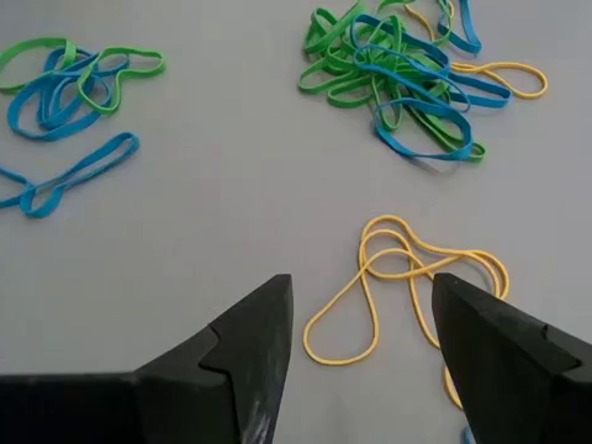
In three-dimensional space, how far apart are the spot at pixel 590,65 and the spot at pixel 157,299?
33.1 centimetres.
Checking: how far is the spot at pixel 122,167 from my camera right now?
26.6 centimetres.
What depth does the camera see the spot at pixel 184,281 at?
22.7 centimetres.
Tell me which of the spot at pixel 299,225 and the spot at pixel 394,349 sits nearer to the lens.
The spot at pixel 394,349.
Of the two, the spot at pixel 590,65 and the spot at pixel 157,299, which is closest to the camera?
The spot at pixel 157,299.
